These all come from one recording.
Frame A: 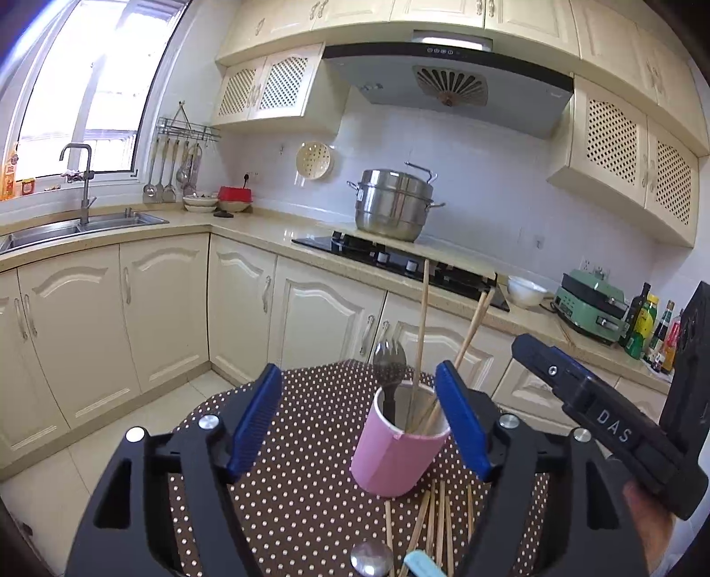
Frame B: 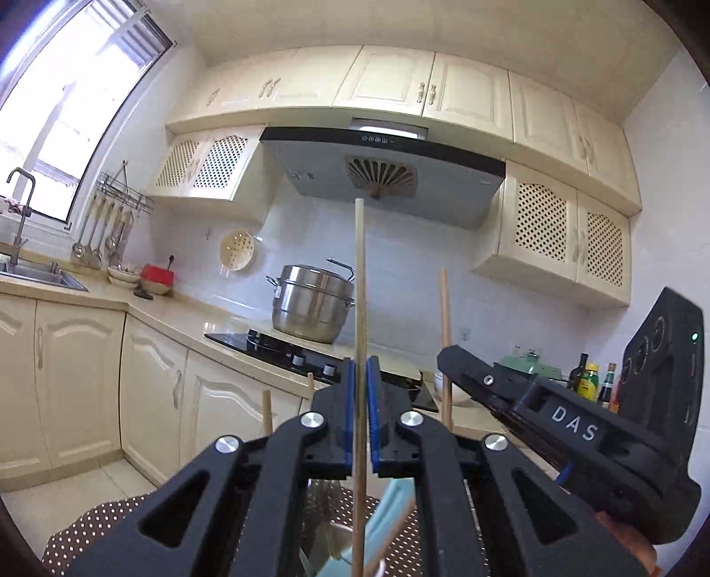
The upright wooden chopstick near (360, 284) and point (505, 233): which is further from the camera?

Point (505, 233)

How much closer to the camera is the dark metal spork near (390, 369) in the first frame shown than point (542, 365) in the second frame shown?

0.485 meters

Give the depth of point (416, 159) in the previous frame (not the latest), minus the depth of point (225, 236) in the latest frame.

-0.193 meters

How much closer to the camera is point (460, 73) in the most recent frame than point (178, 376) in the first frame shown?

0.227 meters

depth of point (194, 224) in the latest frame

Roughly 1.461 meters

